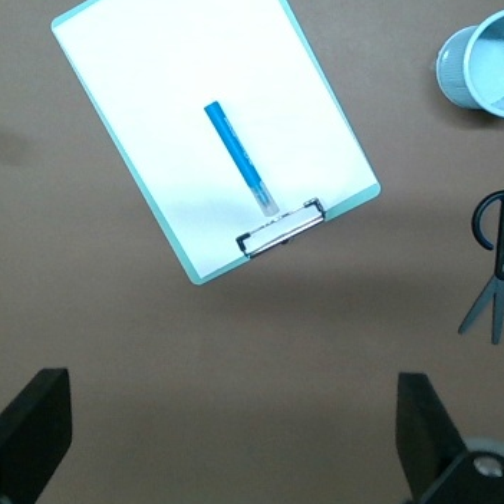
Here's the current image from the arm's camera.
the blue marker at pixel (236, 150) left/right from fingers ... left: 2.5 centimetres
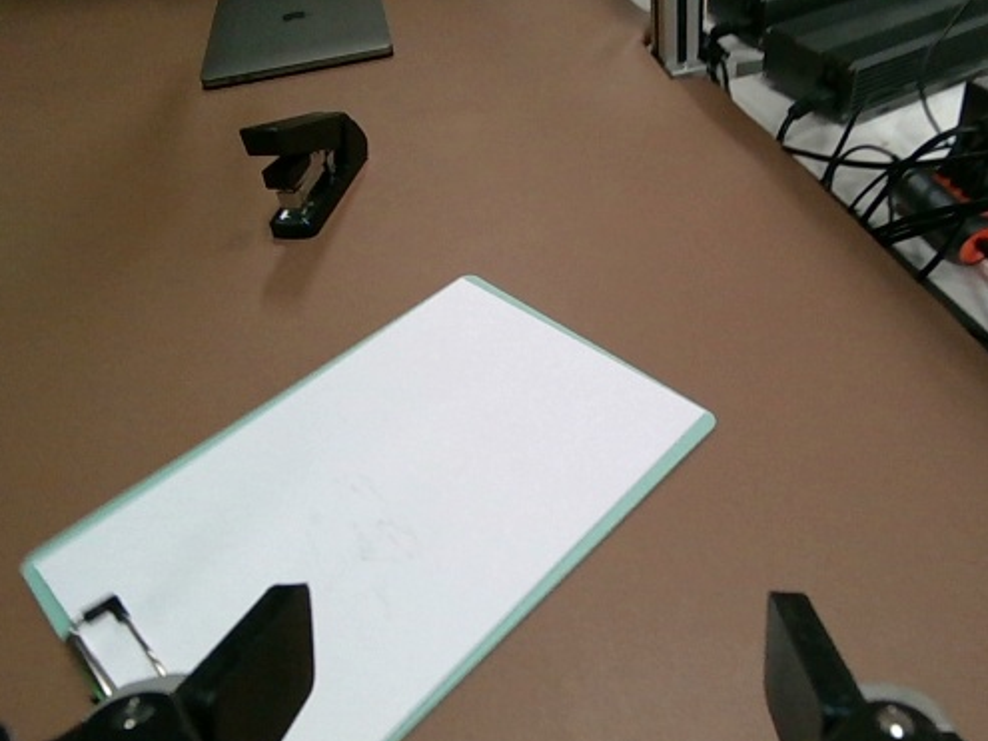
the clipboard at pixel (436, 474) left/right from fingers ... left: 7.5 centimetres
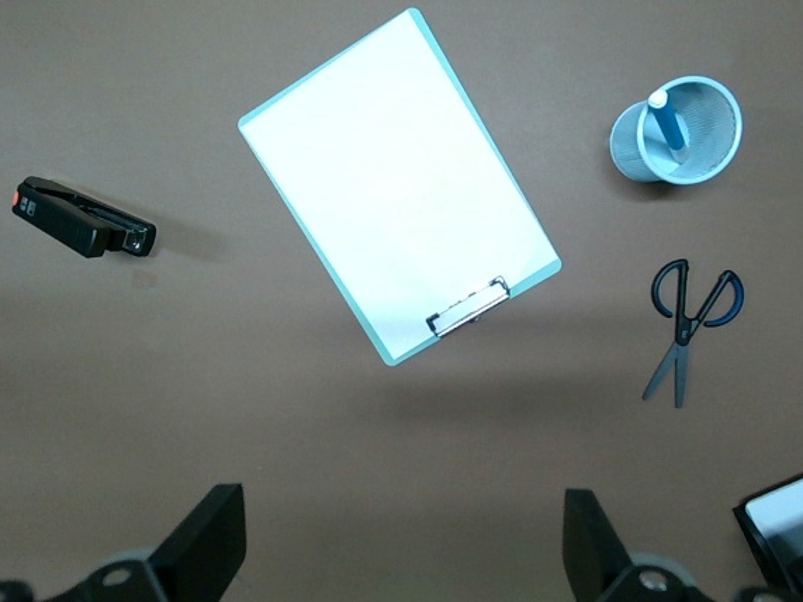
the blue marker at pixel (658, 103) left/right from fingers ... right: 19.0 centimetres
